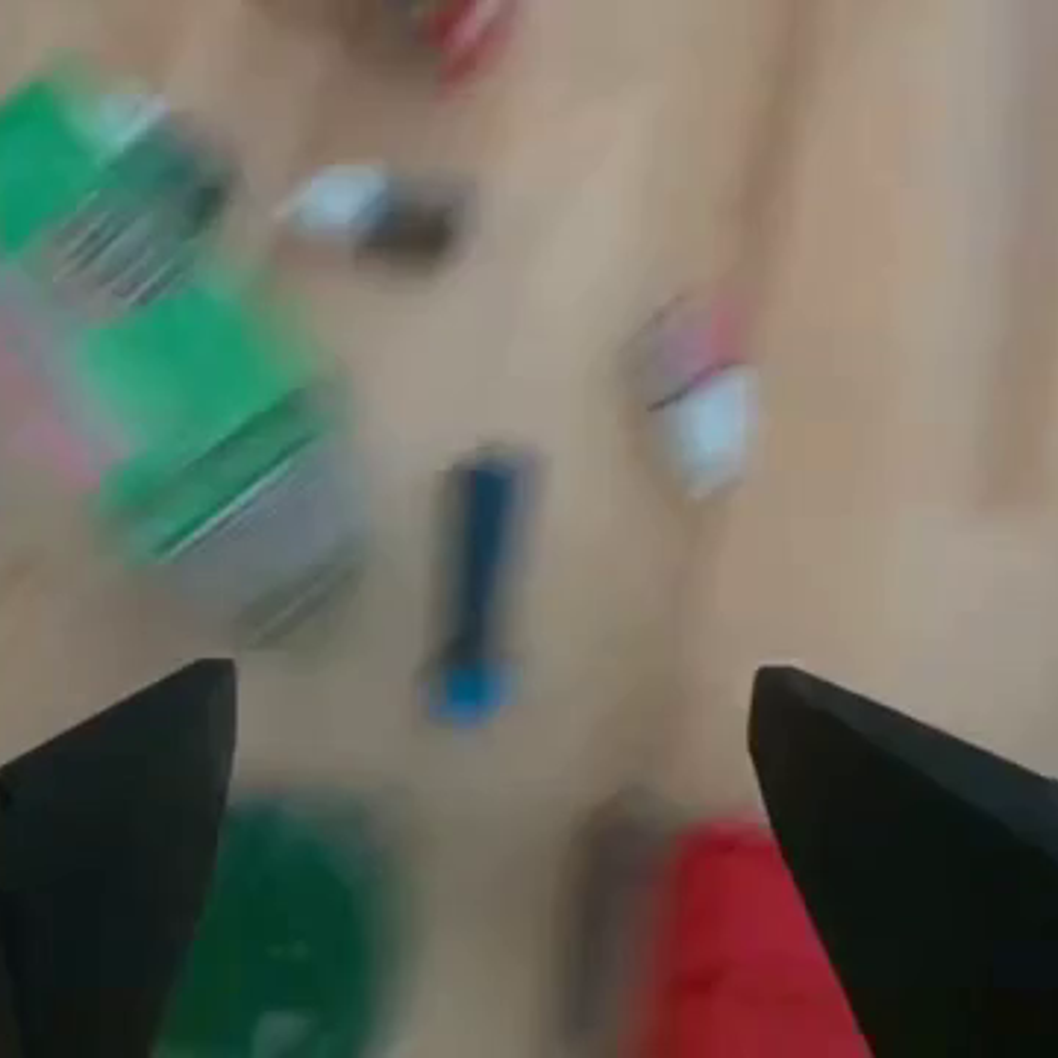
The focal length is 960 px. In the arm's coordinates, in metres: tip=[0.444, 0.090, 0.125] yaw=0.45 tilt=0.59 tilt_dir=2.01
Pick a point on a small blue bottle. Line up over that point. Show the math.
Small blue bottle: at (474, 592)
Spot straight below the gripper: (462, 730)
Offset right in the image ~ 0.004 m
Offset up in the image ~ 0.036 m
Image right, in the arm's axes = (cos(yaw), sin(yaw)) = (cos(0.45), sin(0.45)) = (0.900, 0.435)
Image up, in the arm's axes = (-sin(yaw), cos(yaw)) = (-0.435, 0.900)
Move = offset right * image right + offset up * image up = 0.004 * (0.900, 0.435) + 0.036 * (-0.435, 0.900) = (-0.012, 0.034) m
Goal = tip + move = (0.444, 0.090) + (-0.012, 0.034) = (0.432, 0.124) m
Distance to move = sqrt((-0.012)**2 + 0.034**2) = 0.036 m
Already lined up (within 0.02 m)? 0.036 >= 0.02, so no
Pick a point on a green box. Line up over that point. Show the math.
Green box: at (168, 386)
Spot straight below the gripper: (462, 730)
Offset right in the image ~ -0.045 m
Offset up in the image ~ 0.043 m
Image right, in the arm's axes = (cos(yaw), sin(yaw)) = (cos(0.45), sin(0.45)) = (0.900, 0.435)
Image up, in the arm's axes = (-sin(yaw), cos(yaw)) = (-0.435, 0.900)
Move = offset right * image right + offset up * image up = -0.045 * (0.900, 0.435) + 0.043 * (-0.435, 0.900) = (-0.059, 0.019) m
Goal = tip + move = (0.444, 0.090) + (-0.059, 0.019) = (0.385, 0.109) m
Distance to move = sqrt((-0.059)**2 + 0.019**2) = 0.062 m
Already lined up (within 0.02 m)? 0.062 >= 0.02, so no
